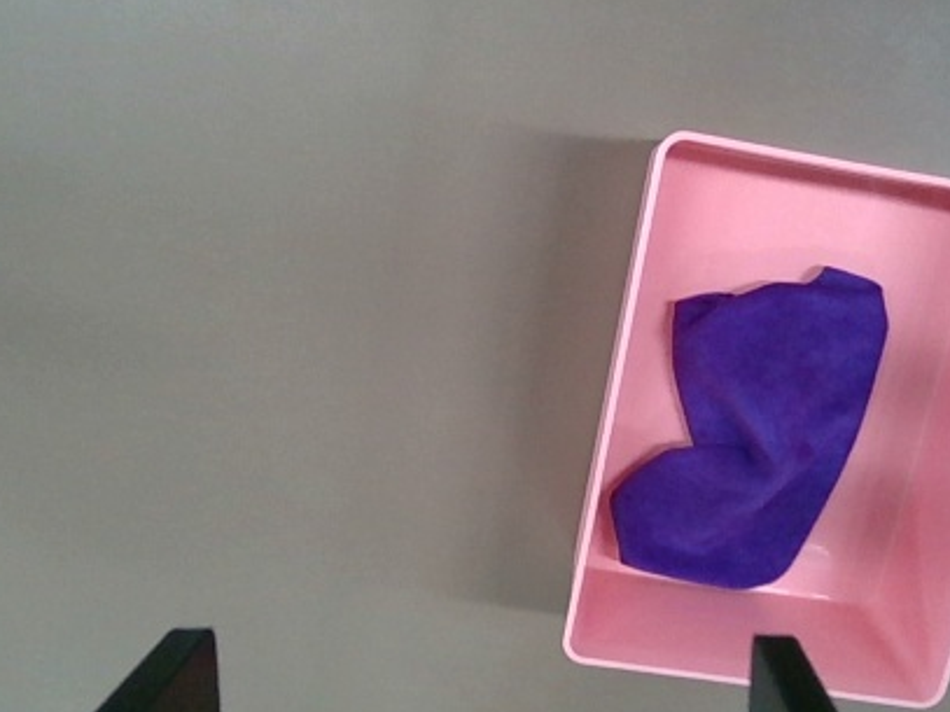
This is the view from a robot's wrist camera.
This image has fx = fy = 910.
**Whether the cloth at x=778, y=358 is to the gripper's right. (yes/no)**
Yes.

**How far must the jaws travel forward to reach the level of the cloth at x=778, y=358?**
~40.9 centimetres.

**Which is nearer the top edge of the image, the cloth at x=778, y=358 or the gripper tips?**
The cloth at x=778, y=358.

